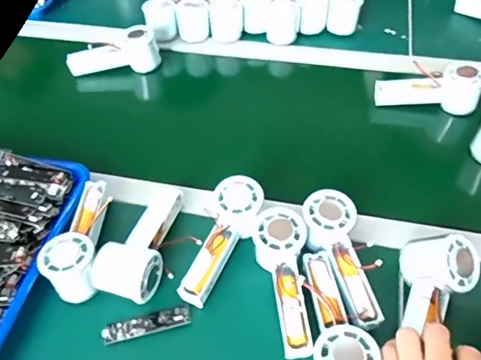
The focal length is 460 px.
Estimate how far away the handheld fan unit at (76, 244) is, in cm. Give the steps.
Opposite edges: (88, 181), (67, 302)
True size ≈ 14.5 cm
Size in the image = sqrt((88 - 67)^2 + (302 - 181)^2) = 123 px
Distance = focal length * true size / size in the image = 460 * 14.5 / 123 = 54.2 cm
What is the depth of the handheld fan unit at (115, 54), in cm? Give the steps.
Opposite edges: (70, 72), (157, 43)
True size ≈ 15.6 cm
Size in the image = sqrt((157 - 70)^2 + (72 - 43)^2) = 92 px
Distance = focal length * true size / size in the image = 460 * 15.6 / 92 = 78.0 cm
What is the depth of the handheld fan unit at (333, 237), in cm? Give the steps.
Opposite edges: (325, 189), (361, 328)
True size ≈ 15.7 cm
Size in the image = sqrt((361 - 325)^2 + (328 - 189)^2) = 144 px
Distance = focal length * true size / size in the image = 460 * 15.7 / 144 = 50.2 cm
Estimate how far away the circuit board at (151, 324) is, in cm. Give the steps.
Opposite edges: (100, 336), (190, 313)
True size ≈ 9.9 cm
Size in the image = sqrt((190 - 100)^2 + (336 - 313)^2) = 93 px
Distance = focal length * true size / size in the image = 460 * 9.9 / 93 = 49.0 cm
